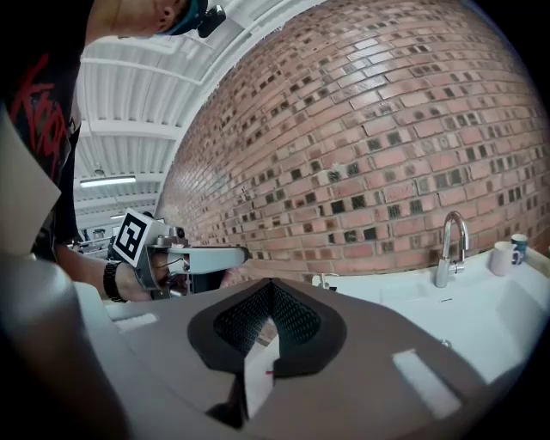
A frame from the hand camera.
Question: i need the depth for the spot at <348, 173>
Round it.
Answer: Around 43 cm.

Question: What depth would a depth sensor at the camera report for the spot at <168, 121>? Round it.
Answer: Around 137 cm.

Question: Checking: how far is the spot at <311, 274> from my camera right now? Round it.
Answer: Around 58 cm.

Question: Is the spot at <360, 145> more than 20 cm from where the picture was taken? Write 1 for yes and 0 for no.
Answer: 1

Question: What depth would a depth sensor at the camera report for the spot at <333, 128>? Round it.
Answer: Around 43 cm.

